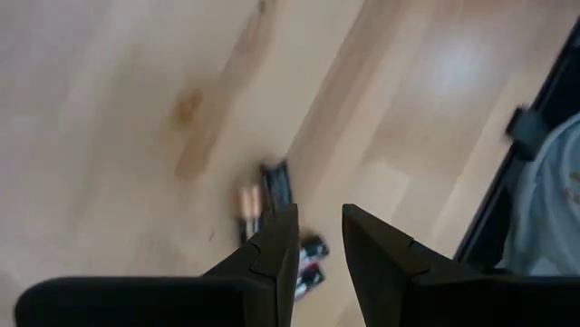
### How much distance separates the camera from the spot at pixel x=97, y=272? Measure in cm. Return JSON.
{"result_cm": 13.2}

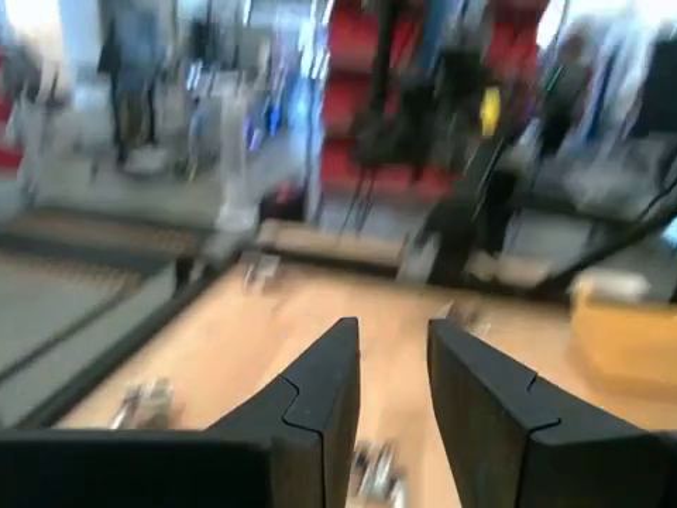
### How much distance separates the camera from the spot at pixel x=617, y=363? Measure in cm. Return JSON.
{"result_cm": 53.1}

